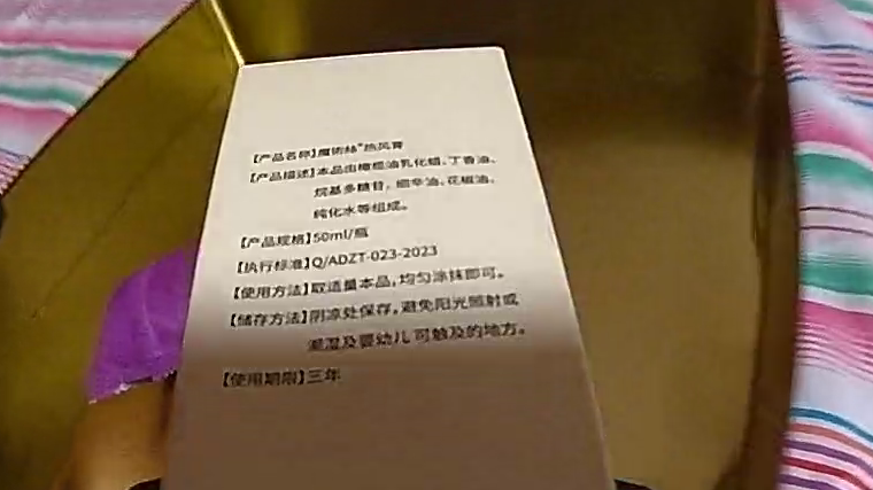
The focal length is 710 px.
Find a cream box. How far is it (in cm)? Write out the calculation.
Pixel: (384, 303)
Endpoints: (178, 374), (582, 345)
Size in pixels = √((582 − 178)² + (374 − 345)²) = 405 px
Real size ≈ 5.3 cm
Depth = focal length × real size / size in pixels = 710 × 5.3 / 405 = 9.3 cm
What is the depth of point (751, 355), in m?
0.19
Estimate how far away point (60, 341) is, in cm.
26.8
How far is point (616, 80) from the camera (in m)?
0.29
